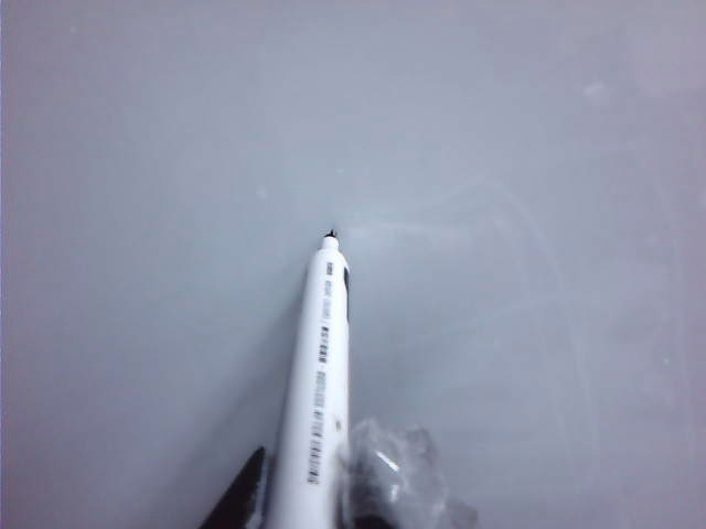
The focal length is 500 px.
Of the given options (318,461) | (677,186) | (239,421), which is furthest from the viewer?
(239,421)

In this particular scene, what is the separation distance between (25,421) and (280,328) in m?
0.148

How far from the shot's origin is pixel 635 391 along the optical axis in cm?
16.7

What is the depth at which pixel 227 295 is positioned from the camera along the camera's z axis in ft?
0.665

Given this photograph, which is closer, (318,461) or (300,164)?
(318,461)

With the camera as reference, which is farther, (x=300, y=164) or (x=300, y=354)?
(x=300, y=164)

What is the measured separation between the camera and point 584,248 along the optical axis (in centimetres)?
16.5

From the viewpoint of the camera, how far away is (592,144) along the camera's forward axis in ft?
0.519

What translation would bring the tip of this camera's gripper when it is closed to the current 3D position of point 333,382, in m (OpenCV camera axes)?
(0.004, -0.012, 0.010)

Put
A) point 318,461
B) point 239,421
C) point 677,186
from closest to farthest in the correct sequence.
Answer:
point 318,461, point 677,186, point 239,421

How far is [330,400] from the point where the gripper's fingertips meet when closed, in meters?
0.011

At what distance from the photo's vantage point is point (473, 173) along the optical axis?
16.9 cm

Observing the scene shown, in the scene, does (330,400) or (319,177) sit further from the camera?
(319,177)

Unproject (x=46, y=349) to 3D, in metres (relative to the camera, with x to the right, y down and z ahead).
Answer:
(-0.144, 0.040, 0.232)

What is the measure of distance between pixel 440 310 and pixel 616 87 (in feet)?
0.297

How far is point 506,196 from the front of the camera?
0.552 ft

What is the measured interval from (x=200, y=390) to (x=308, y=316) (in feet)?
0.370

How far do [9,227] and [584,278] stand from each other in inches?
9.23

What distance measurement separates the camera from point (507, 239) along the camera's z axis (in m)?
0.171

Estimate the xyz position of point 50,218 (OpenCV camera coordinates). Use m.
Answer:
(-0.132, -0.019, 0.216)

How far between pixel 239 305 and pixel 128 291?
5.2 cm

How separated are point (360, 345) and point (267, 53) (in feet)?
0.371

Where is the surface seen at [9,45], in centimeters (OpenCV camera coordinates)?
(-14.5, -9.0, 20.7)

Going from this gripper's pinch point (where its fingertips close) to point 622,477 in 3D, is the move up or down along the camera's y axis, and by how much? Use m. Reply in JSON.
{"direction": "down", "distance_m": 0.038}

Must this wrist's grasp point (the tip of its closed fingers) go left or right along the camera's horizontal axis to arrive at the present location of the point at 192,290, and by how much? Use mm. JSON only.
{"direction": "left", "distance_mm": 60}

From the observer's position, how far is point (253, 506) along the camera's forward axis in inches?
3.14

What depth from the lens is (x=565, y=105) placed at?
0.158 m
